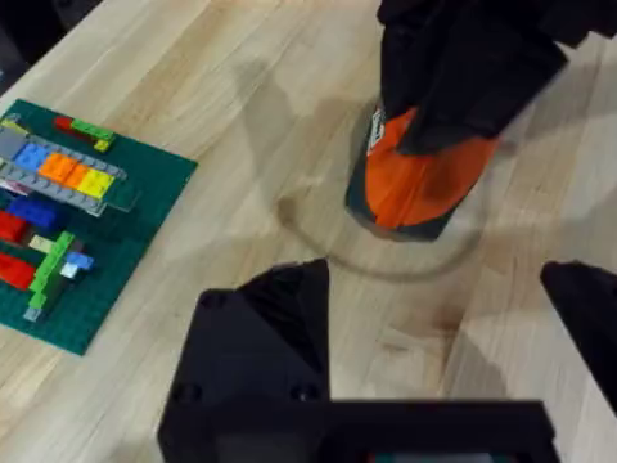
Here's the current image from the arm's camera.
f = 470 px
the spot at (438,219)-the spot at (226,108) closer to camera - the spot at (438,219)
which farther the spot at (171,147) or the spot at (79,414) - the spot at (171,147)
the spot at (115,157) depth value - 37.0 centimeters
the spot at (167,140) camera depth - 38.3 centimeters
